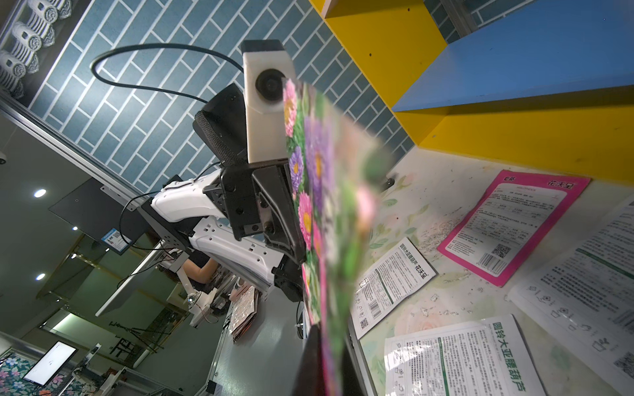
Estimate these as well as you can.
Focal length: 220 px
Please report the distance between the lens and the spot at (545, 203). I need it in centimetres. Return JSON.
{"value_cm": 30.5}

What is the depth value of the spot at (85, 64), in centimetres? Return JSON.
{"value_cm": 55.7}

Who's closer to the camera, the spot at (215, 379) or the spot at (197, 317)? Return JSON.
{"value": "spot at (215, 379)"}

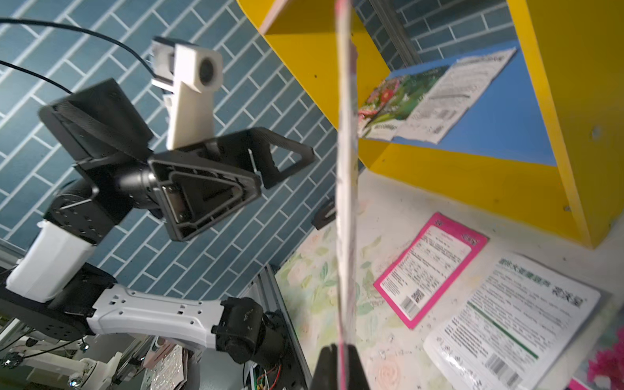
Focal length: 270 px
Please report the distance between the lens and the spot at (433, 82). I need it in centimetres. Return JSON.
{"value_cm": 48.0}

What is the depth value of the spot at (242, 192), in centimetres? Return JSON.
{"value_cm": 20.9}

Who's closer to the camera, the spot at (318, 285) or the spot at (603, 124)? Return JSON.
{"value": "spot at (603, 124)"}

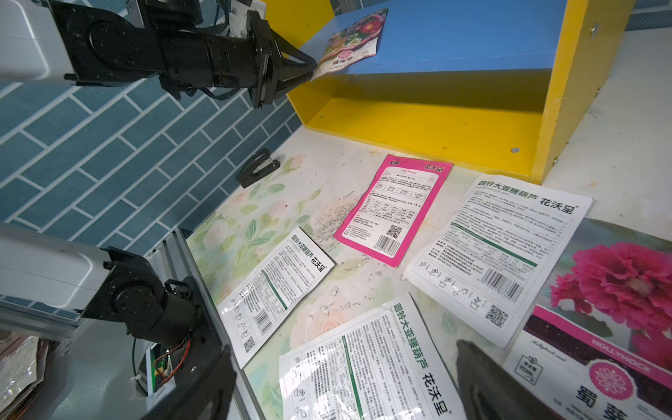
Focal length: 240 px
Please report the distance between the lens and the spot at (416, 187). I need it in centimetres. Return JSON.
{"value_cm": 35.6}

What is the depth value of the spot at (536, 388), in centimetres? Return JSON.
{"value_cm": 18.4}

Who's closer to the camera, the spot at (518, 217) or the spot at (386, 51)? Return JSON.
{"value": "spot at (518, 217)"}

